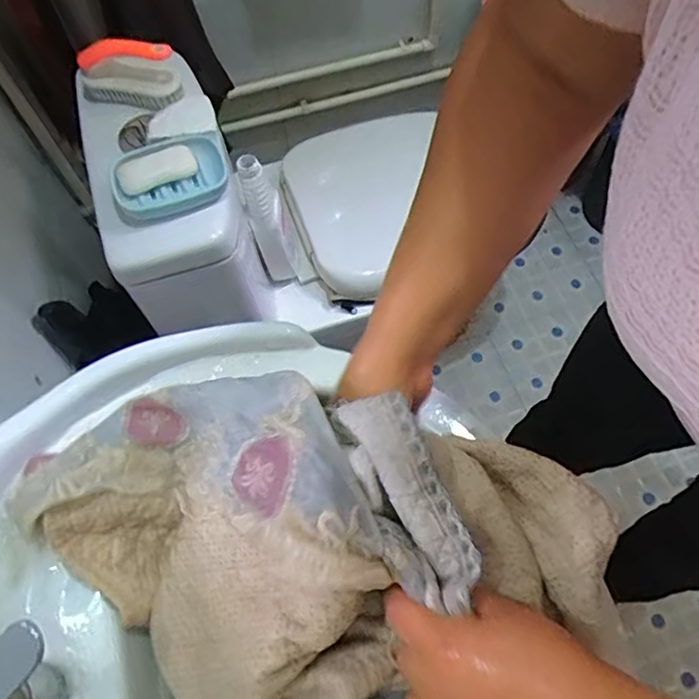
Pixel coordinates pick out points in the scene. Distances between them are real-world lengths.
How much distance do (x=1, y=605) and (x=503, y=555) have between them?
0.341 m

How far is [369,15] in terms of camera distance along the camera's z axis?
48.19 inches

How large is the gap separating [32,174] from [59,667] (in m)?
0.743

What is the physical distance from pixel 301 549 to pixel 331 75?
1.264 m

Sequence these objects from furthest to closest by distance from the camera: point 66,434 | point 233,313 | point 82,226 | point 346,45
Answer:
point 346,45 → point 82,226 → point 233,313 → point 66,434

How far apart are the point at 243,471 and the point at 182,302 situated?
0.485m

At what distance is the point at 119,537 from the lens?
0.422 m

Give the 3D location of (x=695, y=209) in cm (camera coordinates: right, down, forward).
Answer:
(12.2, -4.9, 20.2)

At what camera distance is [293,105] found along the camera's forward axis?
136.5 cm

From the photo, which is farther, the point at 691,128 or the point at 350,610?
the point at 350,610

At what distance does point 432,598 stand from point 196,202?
49.5 centimetres

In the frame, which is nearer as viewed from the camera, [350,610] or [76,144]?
[350,610]

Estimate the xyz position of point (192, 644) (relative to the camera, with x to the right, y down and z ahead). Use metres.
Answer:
(-0.101, 0.190, 0.369)

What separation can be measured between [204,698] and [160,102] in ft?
2.116

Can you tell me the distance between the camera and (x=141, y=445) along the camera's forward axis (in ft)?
1.381

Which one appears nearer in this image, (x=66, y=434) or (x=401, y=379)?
(x=401, y=379)

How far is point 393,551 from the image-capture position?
1.040 feet

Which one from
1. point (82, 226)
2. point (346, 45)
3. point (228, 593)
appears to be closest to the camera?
point (228, 593)

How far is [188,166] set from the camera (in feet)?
2.134

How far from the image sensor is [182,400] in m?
0.421

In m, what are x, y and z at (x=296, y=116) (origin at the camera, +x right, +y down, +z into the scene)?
(-0.128, -0.560, 1.382)

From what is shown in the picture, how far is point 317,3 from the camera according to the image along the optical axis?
1148mm

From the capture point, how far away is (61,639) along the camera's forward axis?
391mm
